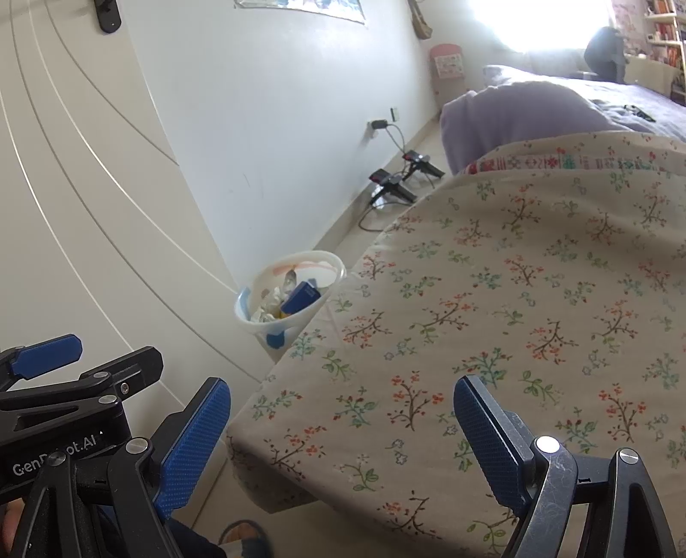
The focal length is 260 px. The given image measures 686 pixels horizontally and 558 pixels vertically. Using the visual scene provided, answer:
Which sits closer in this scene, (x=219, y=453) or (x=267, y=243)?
(x=219, y=453)

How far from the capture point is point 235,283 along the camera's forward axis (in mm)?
594

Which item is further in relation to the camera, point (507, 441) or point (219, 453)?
point (219, 453)

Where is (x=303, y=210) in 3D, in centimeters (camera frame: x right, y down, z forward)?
(-12.3, -27.6, 97.8)

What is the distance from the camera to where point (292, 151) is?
0.893 metres

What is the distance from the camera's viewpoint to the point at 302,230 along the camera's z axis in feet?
3.217

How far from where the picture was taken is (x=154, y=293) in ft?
1.348

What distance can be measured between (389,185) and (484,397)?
4.671ft

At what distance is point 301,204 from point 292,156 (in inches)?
7.24

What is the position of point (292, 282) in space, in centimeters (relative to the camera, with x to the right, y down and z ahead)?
(-8.6, -0.5, 52.1)

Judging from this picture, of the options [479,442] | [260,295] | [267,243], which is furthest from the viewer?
[267,243]

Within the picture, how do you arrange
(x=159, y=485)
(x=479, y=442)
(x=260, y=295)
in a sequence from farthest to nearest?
(x=260, y=295) > (x=479, y=442) > (x=159, y=485)

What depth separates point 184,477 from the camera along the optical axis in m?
0.055

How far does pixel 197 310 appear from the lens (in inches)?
19.68

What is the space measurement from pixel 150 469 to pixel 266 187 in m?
0.867

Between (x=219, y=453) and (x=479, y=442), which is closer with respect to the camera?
(x=479, y=442)

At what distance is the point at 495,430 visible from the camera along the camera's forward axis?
0.212 ft

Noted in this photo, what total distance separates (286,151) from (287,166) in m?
0.057

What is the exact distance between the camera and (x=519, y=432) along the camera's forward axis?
2.38 inches

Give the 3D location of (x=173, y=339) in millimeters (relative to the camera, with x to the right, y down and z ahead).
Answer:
(-314, 104, 444)

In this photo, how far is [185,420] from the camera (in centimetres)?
7.0

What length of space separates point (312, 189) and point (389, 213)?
0.471 m

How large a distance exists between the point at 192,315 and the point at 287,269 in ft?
0.738
